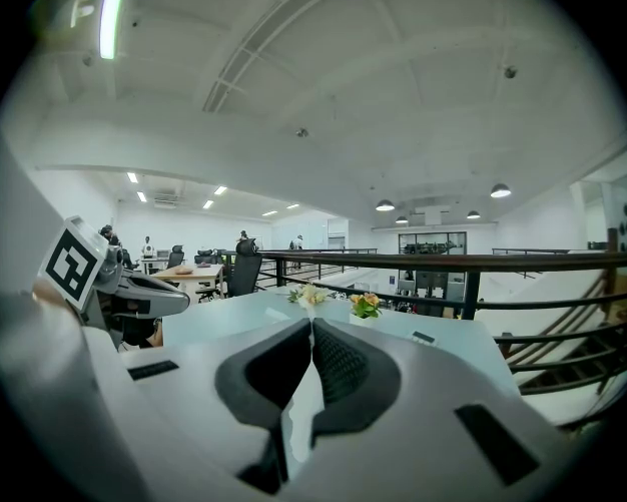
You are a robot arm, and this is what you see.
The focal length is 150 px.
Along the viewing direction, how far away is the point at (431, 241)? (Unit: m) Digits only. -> 5.04
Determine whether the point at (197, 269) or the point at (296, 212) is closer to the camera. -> point at (197, 269)
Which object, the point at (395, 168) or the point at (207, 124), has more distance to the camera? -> point at (395, 168)
